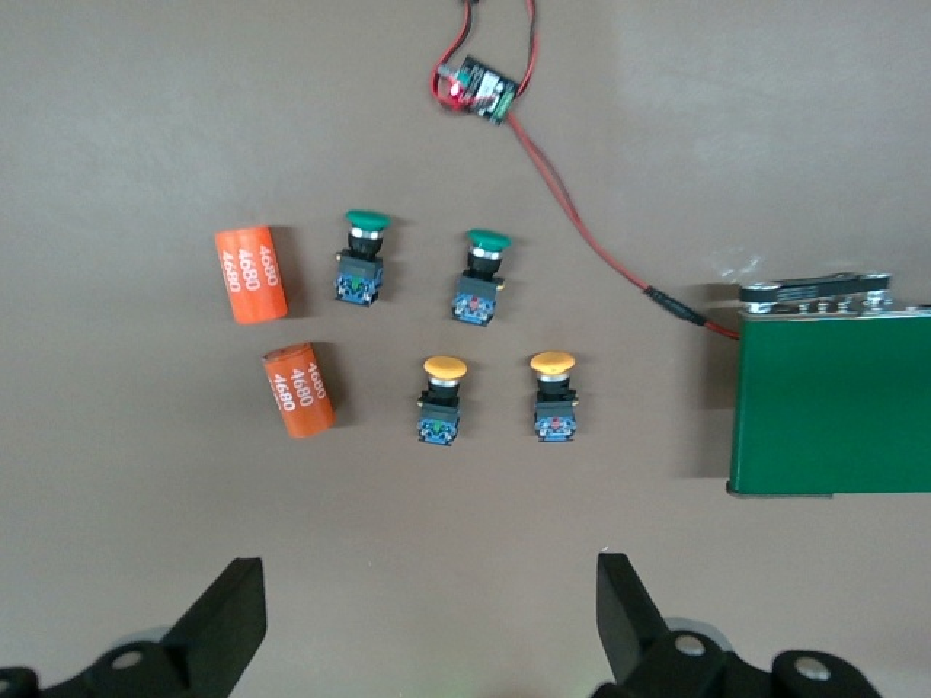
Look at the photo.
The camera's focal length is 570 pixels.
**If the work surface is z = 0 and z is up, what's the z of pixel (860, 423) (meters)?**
0.073

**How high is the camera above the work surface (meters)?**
0.505

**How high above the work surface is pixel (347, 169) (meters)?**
0.000

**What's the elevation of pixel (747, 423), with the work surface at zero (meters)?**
0.069

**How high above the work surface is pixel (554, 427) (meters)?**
0.029

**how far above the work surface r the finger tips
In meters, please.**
0.367

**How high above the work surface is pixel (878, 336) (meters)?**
0.071

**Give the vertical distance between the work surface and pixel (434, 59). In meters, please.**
0.000

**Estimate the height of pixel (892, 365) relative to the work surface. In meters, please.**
0.072

